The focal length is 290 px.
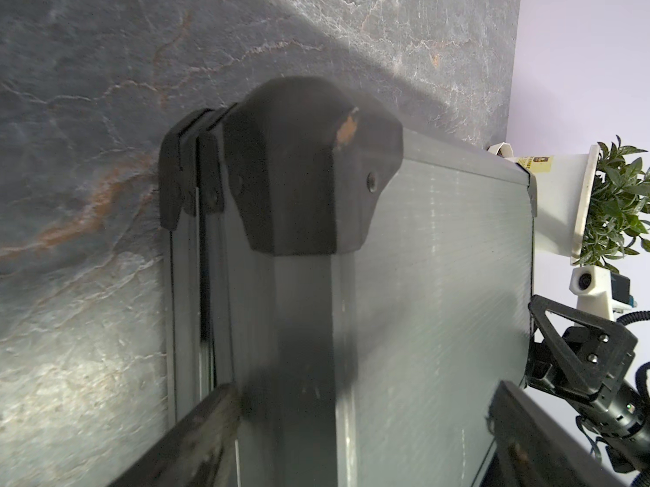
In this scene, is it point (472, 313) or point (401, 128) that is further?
point (472, 313)

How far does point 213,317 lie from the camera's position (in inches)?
4.53

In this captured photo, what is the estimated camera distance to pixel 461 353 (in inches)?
6.13

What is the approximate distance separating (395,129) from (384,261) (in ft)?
0.14

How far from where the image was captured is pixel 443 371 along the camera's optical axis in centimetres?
14.1

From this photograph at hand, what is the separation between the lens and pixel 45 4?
114 mm

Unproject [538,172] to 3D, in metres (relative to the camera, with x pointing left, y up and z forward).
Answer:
(-0.311, 0.097, 0.389)

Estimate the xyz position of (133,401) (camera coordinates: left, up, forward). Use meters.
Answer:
(0.091, -0.071, 0.155)

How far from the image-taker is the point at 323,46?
0.20 m

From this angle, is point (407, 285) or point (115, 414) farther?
point (115, 414)

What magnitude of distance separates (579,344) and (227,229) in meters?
0.31

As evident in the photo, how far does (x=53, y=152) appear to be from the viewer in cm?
12.2

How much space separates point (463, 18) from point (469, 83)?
7.3 cm

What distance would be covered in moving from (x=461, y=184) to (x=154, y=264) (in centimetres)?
15.9

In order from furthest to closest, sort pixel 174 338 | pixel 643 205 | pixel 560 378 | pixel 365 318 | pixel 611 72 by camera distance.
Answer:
1. pixel 611 72
2. pixel 643 205
3. pixel 560 378
4. pixel 174 338
5. pixel 365 318

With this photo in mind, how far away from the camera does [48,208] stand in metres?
0.12

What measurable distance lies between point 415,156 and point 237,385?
0.337 ft

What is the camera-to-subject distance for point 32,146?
0.12 metres

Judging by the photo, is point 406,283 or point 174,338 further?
point 174,338

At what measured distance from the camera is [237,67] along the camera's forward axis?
0.16m

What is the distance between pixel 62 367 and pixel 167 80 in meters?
0.12

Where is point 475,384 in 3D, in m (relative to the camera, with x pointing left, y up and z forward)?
(-0.095, -0.083, 0.175)

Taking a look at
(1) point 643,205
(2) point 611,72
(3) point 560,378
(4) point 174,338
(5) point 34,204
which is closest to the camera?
(5) point 34,204
